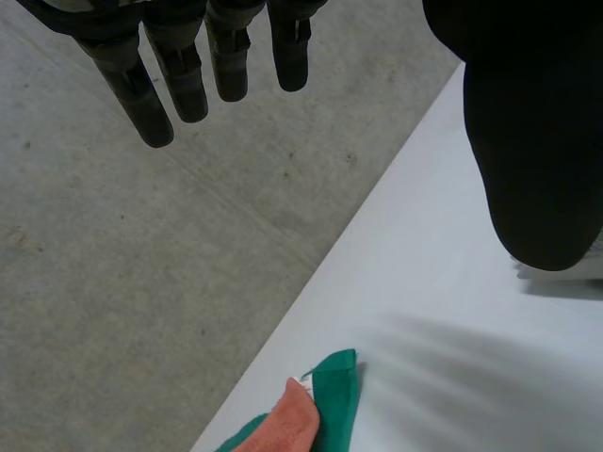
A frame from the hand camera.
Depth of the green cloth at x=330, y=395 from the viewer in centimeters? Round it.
34 centimeters
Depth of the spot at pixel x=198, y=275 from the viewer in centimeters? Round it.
62 centimeters
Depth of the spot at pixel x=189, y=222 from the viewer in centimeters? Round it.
62 centimeters
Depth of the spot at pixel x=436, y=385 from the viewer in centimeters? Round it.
27 centimeters
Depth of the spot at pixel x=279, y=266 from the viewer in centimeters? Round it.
67 centimeters
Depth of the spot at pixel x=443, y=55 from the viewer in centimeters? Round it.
82 centimeters
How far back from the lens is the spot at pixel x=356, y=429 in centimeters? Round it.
30 centimeters
